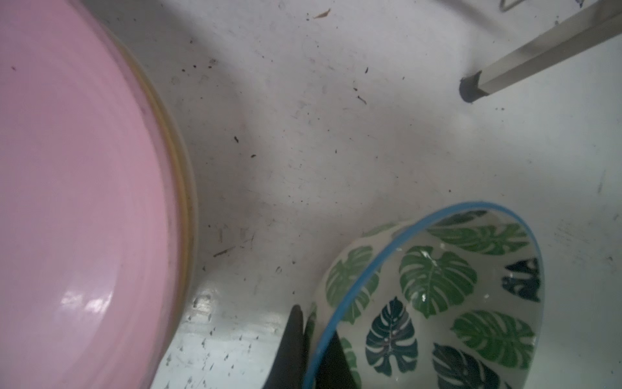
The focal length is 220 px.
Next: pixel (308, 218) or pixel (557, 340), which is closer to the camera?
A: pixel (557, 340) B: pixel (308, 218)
B
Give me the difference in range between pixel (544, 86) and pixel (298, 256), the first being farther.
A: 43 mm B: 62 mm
A
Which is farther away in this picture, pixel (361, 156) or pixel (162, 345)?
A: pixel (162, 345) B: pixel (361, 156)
B
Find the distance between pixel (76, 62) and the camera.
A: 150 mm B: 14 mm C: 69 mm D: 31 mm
C
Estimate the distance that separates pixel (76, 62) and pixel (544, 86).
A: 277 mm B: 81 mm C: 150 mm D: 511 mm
A
